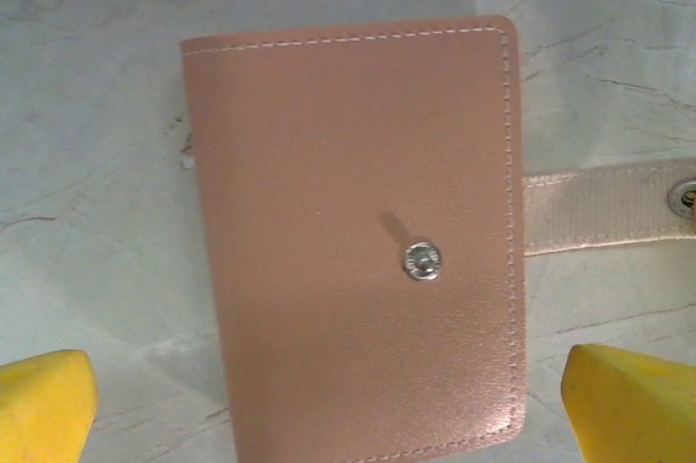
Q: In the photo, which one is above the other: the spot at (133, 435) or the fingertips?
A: In the photo, the fingertips are above the spot at (133, 435).
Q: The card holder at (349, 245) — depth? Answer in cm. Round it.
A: Around 11 centimeters.
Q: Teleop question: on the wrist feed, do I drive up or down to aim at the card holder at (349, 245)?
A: Up, in the camera frame.
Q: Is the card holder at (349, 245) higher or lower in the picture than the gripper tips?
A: The card holder at (349, 245) is higher in the picture.
